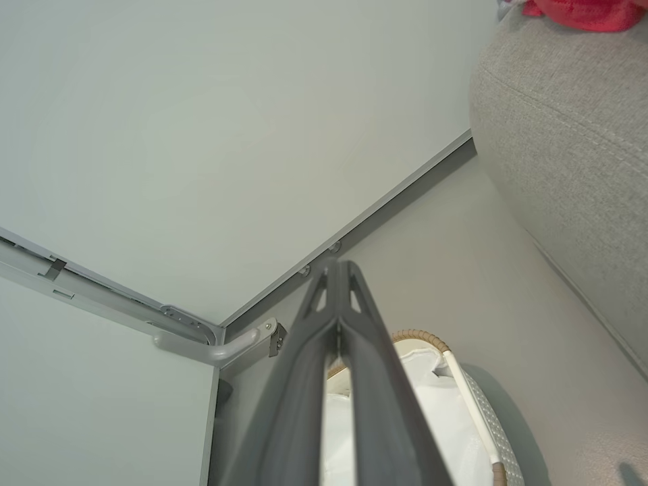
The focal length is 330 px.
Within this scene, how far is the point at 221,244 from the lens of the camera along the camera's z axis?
2.528 ft

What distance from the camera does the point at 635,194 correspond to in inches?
6.87

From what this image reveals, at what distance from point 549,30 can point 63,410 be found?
2.706ft

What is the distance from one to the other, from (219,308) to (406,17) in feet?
2.59

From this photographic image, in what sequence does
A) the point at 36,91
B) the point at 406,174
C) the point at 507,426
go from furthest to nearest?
the point at 406,174 > the point at 36,91 > the point at 507,426

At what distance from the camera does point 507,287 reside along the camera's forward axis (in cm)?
52.0

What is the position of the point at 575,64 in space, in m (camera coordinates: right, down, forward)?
(0.172, -0.122, 0.218)

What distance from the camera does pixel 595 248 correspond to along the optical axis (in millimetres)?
216

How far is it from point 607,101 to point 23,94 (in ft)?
2.48

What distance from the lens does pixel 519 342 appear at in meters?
0.47

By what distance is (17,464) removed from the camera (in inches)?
18.33

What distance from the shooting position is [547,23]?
250 mm

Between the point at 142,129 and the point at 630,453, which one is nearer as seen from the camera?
the point at 630,453

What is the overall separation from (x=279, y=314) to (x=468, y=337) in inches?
21.00

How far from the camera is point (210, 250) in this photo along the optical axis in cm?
77.9

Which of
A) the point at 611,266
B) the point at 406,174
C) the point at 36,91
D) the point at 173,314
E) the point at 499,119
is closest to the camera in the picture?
the point at 611,266

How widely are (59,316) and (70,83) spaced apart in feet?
1.41

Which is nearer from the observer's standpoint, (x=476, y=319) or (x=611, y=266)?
(x=611, y=266)

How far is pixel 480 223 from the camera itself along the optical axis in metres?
0.62

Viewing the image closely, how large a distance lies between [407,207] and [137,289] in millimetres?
696

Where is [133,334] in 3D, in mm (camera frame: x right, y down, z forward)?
(-420, 202, 725)

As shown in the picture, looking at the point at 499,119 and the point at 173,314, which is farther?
the point at 173,314

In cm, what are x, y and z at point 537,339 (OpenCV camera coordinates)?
(29.9, 13.5, 45.4)
